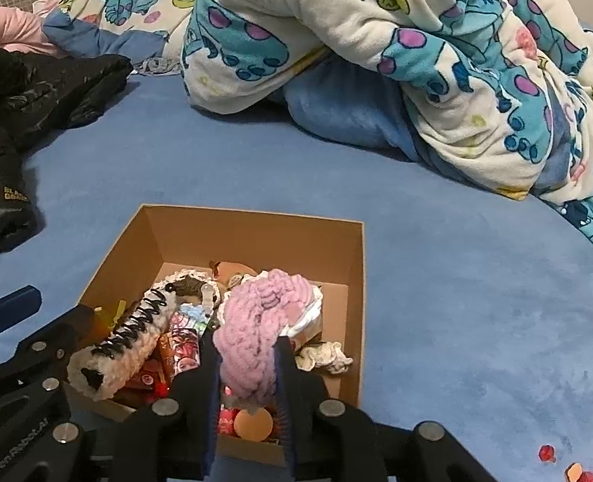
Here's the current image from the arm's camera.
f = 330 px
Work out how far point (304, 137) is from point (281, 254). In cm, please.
31.3cm.

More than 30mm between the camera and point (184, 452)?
Yes.

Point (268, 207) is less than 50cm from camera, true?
Yes.

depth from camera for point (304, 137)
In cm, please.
54.0cm.

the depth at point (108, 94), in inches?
26.0in.

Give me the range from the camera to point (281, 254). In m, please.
0.291m.

